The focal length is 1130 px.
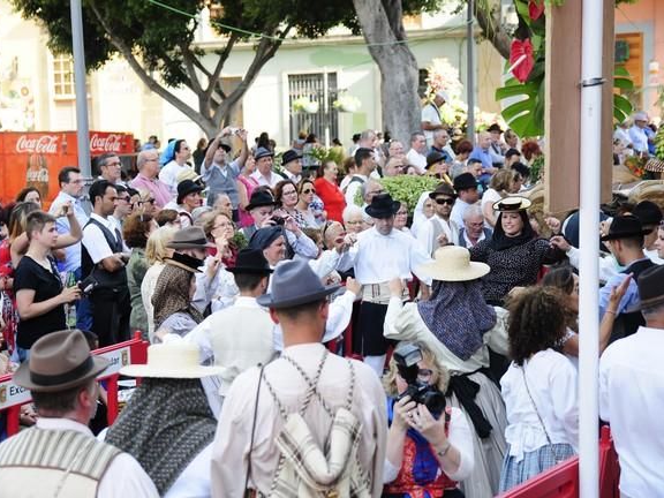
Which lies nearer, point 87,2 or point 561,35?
point 561,35

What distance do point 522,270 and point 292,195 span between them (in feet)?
10.8

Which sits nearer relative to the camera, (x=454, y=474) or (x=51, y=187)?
(x=454, y=474)

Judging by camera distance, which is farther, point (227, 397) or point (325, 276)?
point (325, 276)

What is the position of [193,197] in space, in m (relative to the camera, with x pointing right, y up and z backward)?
(-1.36, 0.50, -11.04)

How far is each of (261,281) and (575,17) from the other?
9.08 ft

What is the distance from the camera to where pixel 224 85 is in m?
40.6

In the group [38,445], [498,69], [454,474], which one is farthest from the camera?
[498,69]

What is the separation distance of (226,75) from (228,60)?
534 millimetres

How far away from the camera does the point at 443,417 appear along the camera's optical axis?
4793mm

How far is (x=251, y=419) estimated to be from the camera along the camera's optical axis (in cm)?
396

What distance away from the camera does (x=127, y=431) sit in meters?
4.22

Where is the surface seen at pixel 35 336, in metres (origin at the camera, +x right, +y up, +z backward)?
(-2.18, -0.64, -8.27)

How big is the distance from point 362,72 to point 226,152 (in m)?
25.3

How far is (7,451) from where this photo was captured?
3.64m

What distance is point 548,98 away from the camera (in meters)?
4.12

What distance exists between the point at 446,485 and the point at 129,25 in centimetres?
2189

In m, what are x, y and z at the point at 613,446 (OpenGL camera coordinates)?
(1.38, -0.97, -5.53)

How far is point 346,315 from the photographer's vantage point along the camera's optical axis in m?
6.78

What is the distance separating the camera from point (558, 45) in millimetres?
4168

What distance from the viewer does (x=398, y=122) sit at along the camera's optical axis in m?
19.2

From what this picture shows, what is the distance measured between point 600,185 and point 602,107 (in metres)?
0.29

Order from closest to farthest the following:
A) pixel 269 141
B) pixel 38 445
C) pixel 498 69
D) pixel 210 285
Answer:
pixel 38 445, pixel 210 285, pixel 269 141, pixel 498 69
